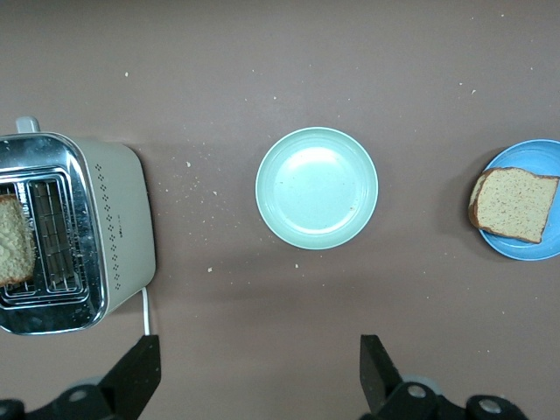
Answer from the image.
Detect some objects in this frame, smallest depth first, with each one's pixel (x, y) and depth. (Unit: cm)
- silver toaster: [85, 203], 40.0 cm
- bread slice: [17, 256], 40.7 cm
- bread slice: [507, 202], 52.2 cm
- blue plate: [540, 157], 55.0 cm
- blue plate: [317, 188], 56.7 cm

